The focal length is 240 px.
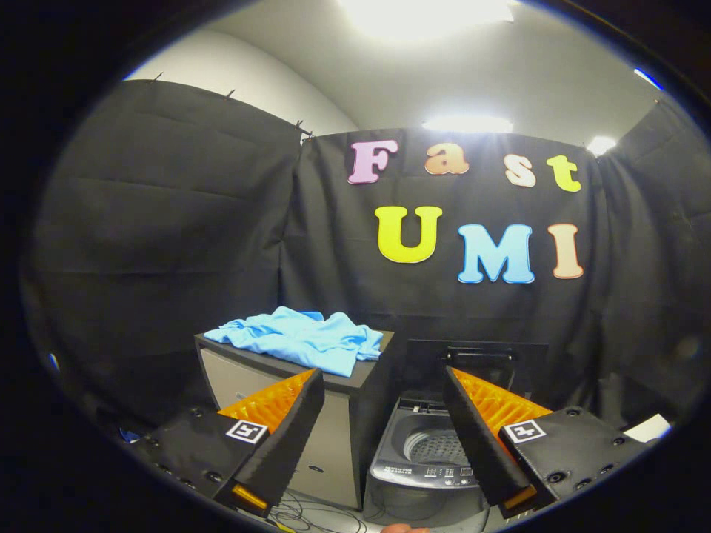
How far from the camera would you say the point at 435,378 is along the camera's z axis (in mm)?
492

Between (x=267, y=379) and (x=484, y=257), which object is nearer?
(x=267, y=379)

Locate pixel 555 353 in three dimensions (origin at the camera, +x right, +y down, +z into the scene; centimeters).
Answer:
(93.2, 47.1, 78.0)

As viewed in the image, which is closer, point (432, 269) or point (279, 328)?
point (279, 328)

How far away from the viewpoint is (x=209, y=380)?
1.479 feet

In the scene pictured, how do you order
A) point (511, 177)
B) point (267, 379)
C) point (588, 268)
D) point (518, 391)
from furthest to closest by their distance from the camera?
point (511, 177) → point (588, 268) → point (518, 391) → point (267, 379)

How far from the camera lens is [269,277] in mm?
1123

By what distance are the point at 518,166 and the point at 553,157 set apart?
28.4cm

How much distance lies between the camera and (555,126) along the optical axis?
1.480 metres

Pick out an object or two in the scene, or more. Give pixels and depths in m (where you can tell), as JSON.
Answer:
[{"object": "light blue clothes", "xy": [305, 339], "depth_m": 0.444}, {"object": "washing machine", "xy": [427, 463]}, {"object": "dark cabinet", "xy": [324, 422], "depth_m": 0.339}]

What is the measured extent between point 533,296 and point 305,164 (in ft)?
4.704

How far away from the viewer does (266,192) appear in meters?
1.118

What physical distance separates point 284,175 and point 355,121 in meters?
2.164

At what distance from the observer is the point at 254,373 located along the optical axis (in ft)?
1.260

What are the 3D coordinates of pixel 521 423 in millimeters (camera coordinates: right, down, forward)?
(60, 69, 56)

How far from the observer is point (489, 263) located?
3.176ft

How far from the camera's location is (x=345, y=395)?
0.323m

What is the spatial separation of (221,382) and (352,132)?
1.554 metres
